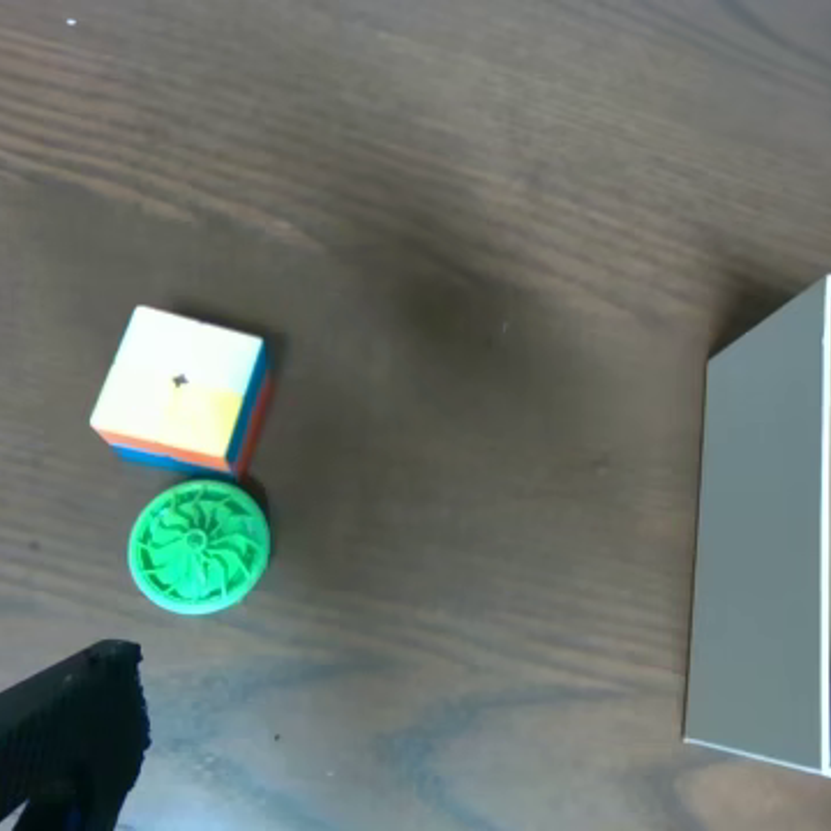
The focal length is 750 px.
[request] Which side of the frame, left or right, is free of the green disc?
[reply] right
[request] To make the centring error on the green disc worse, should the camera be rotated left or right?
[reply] right
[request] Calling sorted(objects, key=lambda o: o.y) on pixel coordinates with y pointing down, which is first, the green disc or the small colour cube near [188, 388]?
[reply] the small colour cube
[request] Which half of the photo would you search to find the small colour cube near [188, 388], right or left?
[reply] left
